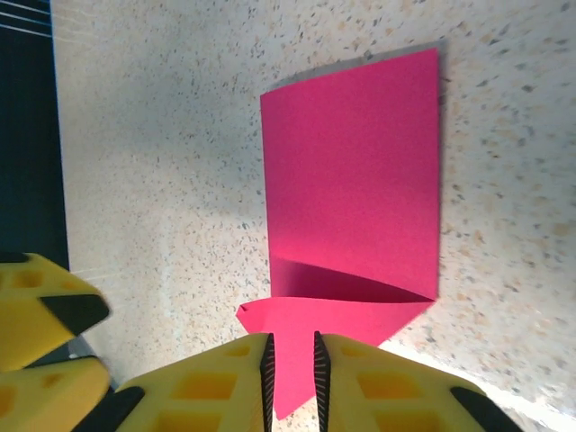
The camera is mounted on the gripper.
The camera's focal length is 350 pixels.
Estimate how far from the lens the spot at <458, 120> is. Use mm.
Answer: 126 millimeters
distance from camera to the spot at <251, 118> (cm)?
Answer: 21.3 centimeters
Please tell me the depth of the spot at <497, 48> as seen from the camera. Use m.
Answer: 0.115 meters
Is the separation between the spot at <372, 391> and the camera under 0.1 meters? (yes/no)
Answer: yes
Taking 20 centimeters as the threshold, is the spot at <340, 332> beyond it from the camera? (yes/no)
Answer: no
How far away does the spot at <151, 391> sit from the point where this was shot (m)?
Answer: 0.062 meters
